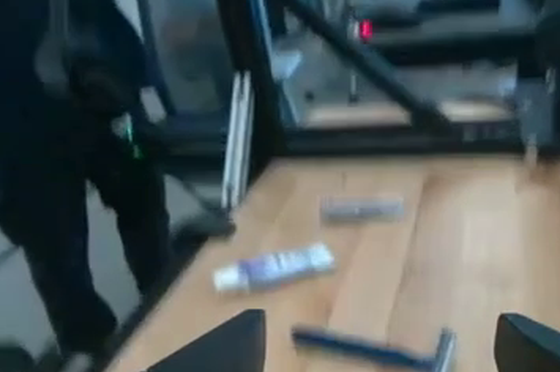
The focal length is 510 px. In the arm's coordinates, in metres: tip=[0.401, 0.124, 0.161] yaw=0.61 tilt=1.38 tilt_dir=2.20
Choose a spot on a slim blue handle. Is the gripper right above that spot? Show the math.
Slim blue handle: pixel (355, 347)
Where the gripper would land: below the image
Offset right in the image ≈ -0.023 m
Offset up in the image ≈ 0.171 m
Image right, in the arm's axes = (cos(yaw), sin(yaw)) = (cos(0.61), sin(0.61)) = (0.820, 0.573)
Image up, in the arm's axes = (-sin(yaw), cos(yaw)) = (-0.573, 0.820)
Move = offset right × image right + offset up × image up = -0.023 × (0.820, 0.573) + 0.171 × (-0.573, 0.820) = (-0.117, 0.127) m
Target = tip + move = (0.401, 0.124) + (-0.117, 0.127) = (0.284, 0.251) m
Distance to move = √((-0.117)² + 0.127²) = 0.173 m
Lined up (within 0.02 m)? 0.173 ≥ 0.02, so no
